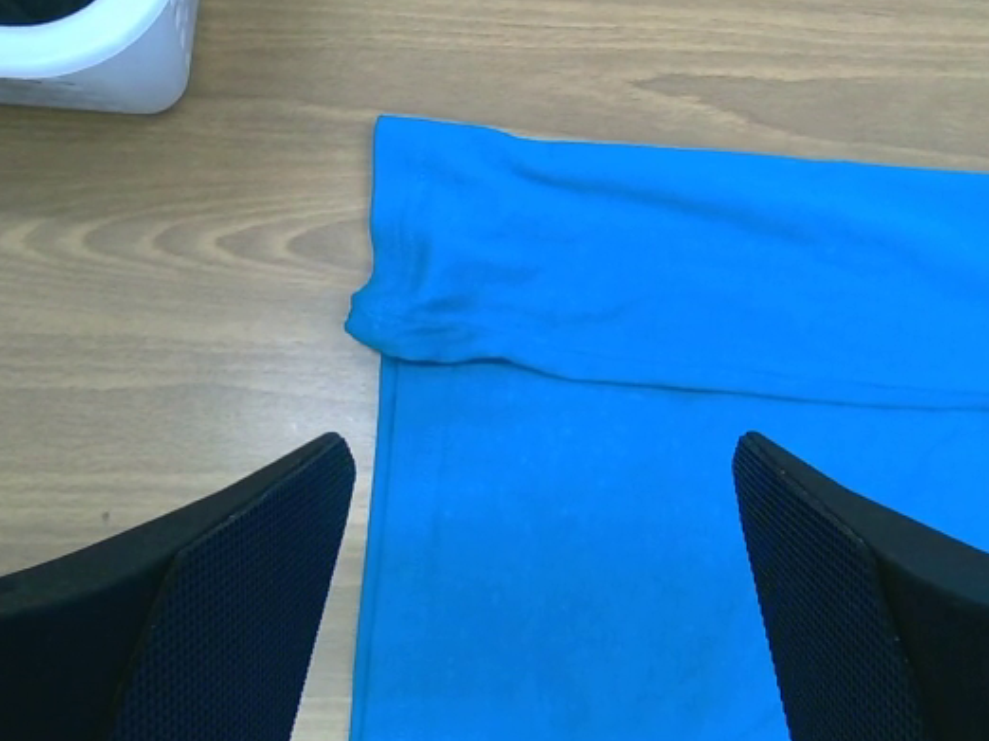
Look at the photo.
Is the blue cloth at (588, 315) more than 28 cm distant from the gripper fingertips along a straight line? Answer: no
To place the blue cloth at (588, 315) at the white basket at (116, 44), which direction across the image would it travel, left or right? Answer: left
In this photo, which way must the blue cloth at (588, 315) travel vertically to reach the white basket at (116, 44): up or down? Answer: up
